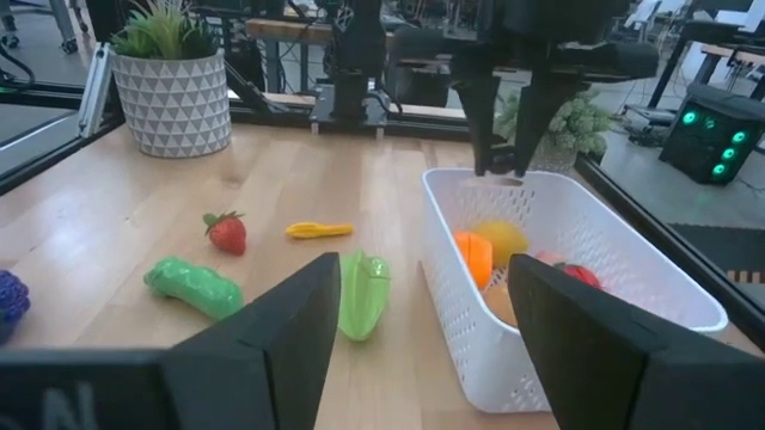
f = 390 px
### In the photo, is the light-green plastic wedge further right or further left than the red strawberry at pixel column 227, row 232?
Right.

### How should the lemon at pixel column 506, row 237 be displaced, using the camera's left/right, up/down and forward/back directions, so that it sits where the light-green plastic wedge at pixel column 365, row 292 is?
12.5 cm to the left, 3.7 cm down and 6.2 cm back.

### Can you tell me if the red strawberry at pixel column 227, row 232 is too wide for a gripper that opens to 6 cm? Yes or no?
No.

